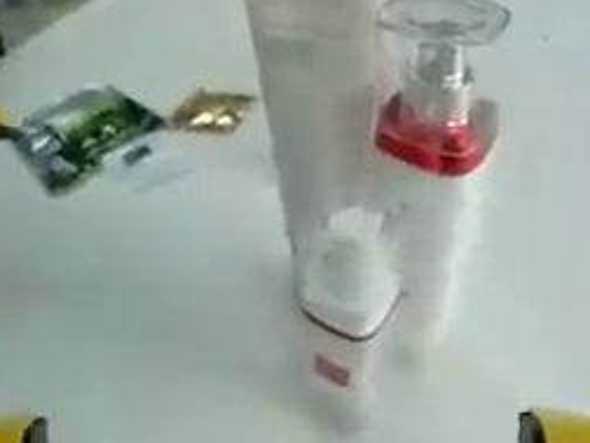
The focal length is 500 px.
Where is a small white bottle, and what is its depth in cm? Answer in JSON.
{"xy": [350, 284], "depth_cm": 14.8}
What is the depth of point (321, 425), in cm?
21.4
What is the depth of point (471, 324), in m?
0.244
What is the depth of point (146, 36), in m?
0.588
